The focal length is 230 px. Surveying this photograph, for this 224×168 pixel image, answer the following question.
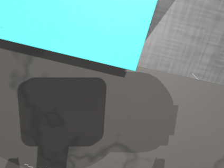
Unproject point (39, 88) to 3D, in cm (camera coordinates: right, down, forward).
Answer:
(-3.5, 0.2, 10.9)

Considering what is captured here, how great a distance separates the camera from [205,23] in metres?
0.101

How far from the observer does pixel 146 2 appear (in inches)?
3.18

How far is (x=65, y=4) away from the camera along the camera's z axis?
0.080 m

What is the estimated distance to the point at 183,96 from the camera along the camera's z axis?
0.371ft

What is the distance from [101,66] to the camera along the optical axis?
0.349ft

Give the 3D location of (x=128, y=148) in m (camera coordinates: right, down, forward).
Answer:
(0.009, 0.034, 0.123)

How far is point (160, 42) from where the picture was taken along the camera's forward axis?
4.06 inches

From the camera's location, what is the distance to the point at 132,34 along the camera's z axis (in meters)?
0.084

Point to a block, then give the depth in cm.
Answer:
(49, 7), 8.0 cm

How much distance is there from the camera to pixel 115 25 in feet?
0.273
